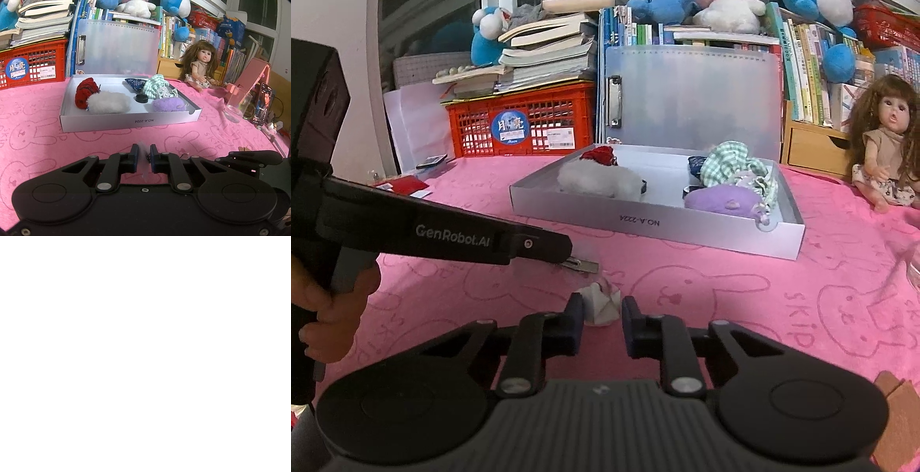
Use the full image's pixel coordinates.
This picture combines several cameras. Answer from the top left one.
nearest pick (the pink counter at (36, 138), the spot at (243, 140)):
the pink counter at (36, 138)
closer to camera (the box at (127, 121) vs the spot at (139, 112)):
the box at (127, 121)
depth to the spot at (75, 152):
18.1cm
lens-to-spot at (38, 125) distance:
20.1cm
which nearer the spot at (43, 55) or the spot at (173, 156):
the spot at (173, 156)
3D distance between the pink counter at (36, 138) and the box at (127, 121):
17.1cm
